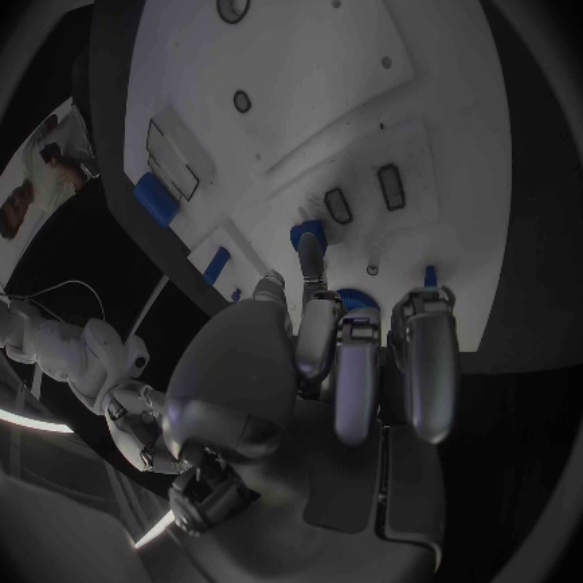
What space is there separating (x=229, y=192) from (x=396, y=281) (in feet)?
0.559

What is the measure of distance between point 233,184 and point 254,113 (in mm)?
68

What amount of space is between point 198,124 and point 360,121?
0.128m

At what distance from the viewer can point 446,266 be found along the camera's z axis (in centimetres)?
11.1

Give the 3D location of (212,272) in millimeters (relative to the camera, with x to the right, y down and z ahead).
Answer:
(-91, -18, 198)

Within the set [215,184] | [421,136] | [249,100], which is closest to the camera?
[421,136]

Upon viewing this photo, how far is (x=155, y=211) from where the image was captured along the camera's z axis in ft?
0.597

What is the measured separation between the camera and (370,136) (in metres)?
0.083

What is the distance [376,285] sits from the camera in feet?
0.530

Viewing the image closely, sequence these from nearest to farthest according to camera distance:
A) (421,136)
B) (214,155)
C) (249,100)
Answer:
(421,136)
(249,100)
(214,155)

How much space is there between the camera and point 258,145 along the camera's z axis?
0.359ft

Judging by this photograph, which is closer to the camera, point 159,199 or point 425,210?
point 425,210

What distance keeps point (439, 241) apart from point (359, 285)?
84mm

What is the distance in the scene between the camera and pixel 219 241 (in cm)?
20.3

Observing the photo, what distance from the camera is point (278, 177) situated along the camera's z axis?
132 millimetres

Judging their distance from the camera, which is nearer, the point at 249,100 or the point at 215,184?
the point at 249,100

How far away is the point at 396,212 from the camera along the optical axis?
0.328 ft

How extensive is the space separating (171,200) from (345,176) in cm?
21.0

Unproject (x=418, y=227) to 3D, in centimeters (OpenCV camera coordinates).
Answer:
(8.8, -3.6, 10.6)

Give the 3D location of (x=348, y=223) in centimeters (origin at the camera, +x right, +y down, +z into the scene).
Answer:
(4.1, -3.9, 12.4)

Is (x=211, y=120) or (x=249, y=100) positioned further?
(x=211, y=120)

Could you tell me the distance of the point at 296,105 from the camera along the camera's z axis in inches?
3.25

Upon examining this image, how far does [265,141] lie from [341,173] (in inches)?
2.10
